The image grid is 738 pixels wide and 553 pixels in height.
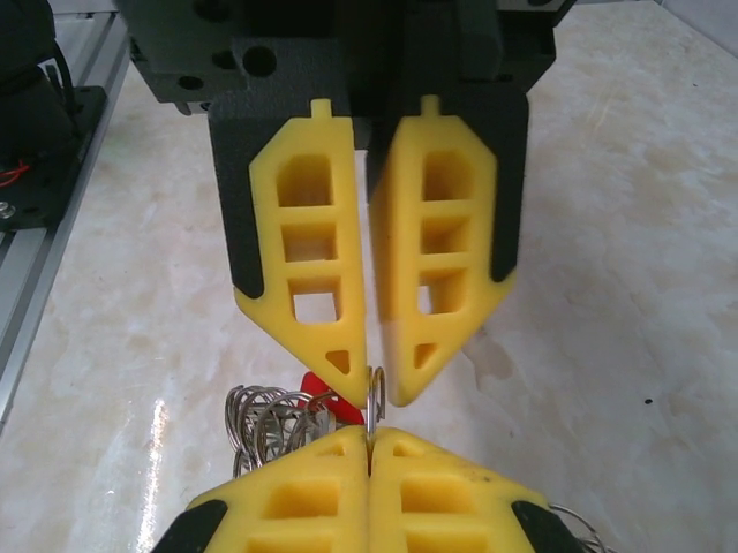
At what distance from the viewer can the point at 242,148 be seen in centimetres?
8.3

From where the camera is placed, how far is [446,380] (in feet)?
0.878

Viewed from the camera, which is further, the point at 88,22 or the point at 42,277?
the point at 88,22

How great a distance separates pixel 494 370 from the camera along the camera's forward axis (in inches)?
10.72

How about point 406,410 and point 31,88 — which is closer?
point 406,410

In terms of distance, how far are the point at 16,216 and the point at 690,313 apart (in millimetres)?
484

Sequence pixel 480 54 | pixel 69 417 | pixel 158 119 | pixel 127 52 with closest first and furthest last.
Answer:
1. pixel 480 54
2. pixel 69 417
3. pixel 158 119
4. pixel 127 52

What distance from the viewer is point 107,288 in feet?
1.005

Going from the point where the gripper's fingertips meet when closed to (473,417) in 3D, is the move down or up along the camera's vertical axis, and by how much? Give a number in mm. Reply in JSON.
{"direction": "down", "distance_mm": 41}

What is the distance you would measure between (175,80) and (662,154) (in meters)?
0.443

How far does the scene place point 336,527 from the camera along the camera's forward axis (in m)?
0.059

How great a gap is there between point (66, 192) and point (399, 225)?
0.371 meters

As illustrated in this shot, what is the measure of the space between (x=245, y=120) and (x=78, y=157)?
1.272 ft

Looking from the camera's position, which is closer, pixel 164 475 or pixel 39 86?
pixel 164 475

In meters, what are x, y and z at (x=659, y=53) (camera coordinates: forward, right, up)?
(0.539, 0.348, 0.274)

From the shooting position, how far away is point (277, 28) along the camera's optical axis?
0.284ft

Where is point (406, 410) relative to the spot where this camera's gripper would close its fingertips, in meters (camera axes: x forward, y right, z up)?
(0.162, 0.020, -0.038)

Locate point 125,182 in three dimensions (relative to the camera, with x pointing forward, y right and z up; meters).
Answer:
(0.376, -0.204, 0.082)

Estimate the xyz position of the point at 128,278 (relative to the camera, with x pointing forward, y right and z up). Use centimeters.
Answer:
(31.2, -16.7, 0.2)

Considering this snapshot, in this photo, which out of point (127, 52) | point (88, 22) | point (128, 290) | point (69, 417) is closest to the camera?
point (69, 417)

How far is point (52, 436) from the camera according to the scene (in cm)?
24.3

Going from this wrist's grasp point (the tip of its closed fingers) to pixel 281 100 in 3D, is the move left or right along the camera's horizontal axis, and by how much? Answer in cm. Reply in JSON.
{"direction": "left", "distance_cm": 1.7}

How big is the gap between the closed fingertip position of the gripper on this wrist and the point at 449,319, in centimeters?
3.2

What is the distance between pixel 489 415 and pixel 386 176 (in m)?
0.192

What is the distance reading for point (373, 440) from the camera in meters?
0.083

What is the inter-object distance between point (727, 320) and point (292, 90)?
33.4cm

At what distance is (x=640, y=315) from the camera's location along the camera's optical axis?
0.298 metres
